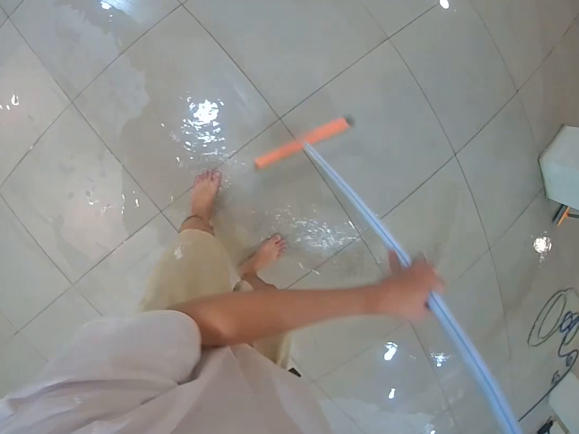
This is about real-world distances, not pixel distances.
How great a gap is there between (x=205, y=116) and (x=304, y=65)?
41.9 cm

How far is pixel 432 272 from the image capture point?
44.0 cm

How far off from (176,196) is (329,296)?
3.160 feet

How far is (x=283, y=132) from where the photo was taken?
1215 millimetres

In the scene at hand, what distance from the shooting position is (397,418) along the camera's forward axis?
188.8cm

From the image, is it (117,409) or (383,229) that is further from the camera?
(383,229)

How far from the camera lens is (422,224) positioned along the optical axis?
1.440 metres

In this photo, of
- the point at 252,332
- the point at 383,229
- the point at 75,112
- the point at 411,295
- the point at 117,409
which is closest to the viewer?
the point at 117,409

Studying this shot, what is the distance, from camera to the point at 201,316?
0.350m

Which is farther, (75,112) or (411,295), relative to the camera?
(75,112)

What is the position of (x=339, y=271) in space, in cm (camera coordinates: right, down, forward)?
(21.6, 22.9, 138.0)

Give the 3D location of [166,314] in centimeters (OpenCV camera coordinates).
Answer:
(-12.6, 10.5, 31.9)

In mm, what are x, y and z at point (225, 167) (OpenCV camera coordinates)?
(-238, -187, 1217)

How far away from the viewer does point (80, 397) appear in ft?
0.519

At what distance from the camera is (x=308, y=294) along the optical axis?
0.381 m

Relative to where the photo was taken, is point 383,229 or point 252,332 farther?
point 383,229

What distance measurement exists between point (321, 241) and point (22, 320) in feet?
5.006

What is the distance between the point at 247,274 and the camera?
1.233 meters

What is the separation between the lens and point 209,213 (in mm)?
1228

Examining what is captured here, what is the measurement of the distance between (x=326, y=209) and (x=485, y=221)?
856 mm

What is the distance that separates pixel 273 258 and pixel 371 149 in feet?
1.974

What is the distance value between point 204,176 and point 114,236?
46.1cm

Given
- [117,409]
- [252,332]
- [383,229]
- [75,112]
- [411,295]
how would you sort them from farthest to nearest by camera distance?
1. [75,112]
2. [383,229]
3. [411,295]
4. [252,332]
5. [117,409]
